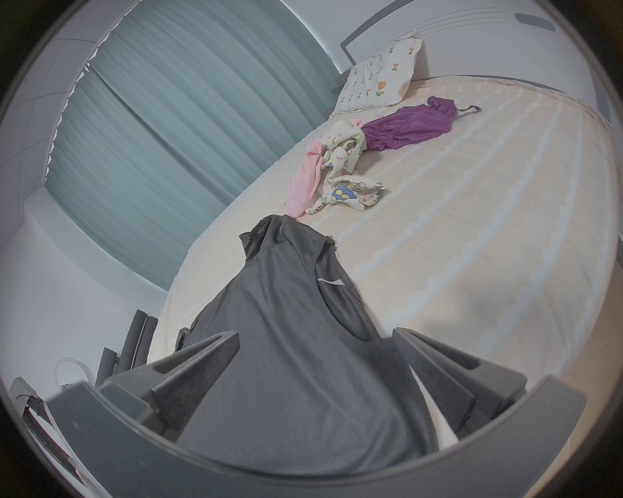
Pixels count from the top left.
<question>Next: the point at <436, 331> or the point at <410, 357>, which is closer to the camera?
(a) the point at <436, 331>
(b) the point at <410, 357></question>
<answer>(b)</answer>
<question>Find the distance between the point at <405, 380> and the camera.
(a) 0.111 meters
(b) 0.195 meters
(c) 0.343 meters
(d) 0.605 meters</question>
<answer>(a)</answer>
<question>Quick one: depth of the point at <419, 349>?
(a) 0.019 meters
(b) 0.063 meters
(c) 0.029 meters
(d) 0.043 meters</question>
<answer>(b)</answer>
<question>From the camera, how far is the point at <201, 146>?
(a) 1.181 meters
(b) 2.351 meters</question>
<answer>(a)</answer>
